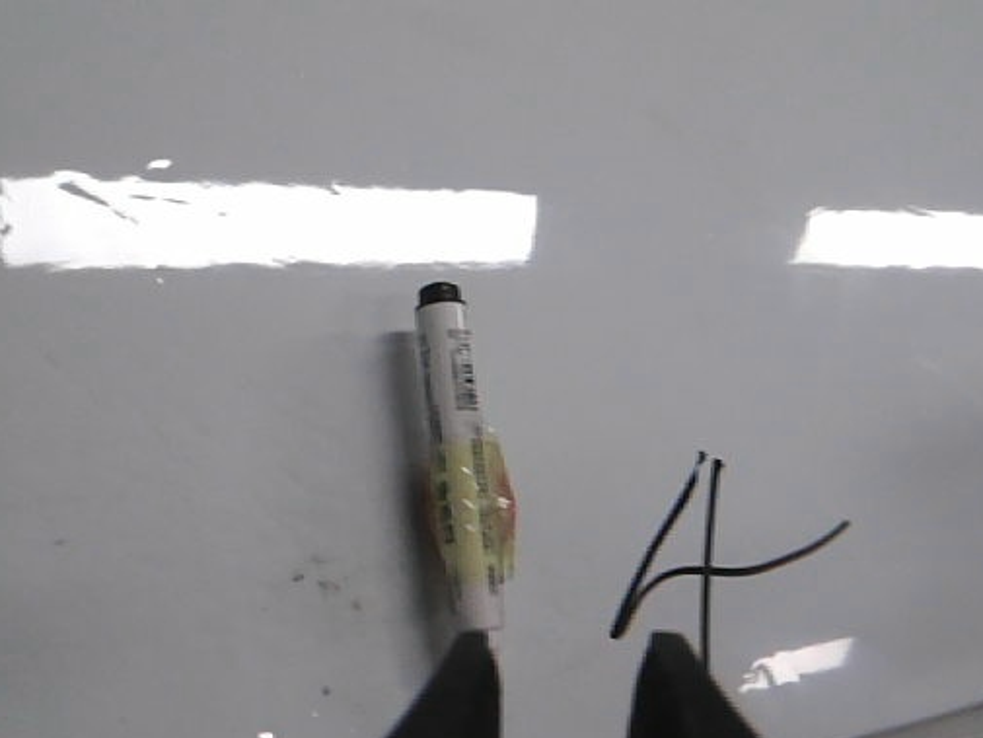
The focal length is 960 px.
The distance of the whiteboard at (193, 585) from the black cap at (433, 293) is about 10.8 centimetres.
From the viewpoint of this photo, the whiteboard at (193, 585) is 26.2 centimetres away.
